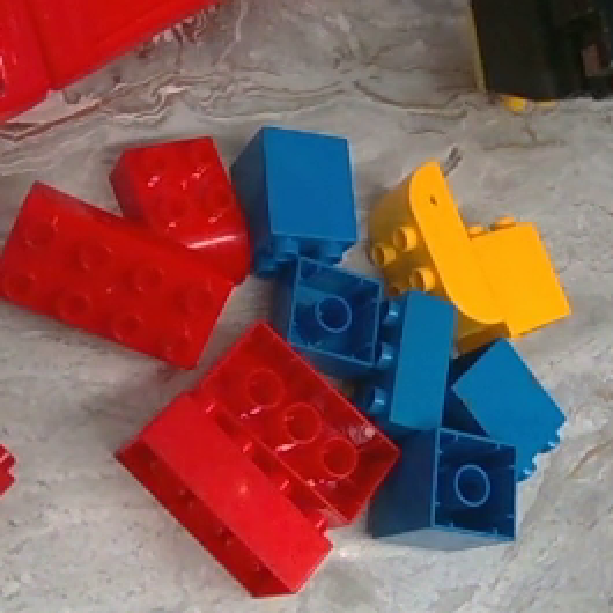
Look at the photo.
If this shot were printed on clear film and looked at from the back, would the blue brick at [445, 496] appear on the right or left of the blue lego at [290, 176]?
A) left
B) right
A) left
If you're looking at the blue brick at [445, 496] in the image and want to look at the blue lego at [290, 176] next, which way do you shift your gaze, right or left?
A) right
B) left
B) left
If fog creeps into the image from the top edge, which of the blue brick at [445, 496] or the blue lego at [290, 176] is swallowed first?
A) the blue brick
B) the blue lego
B) the blue lego
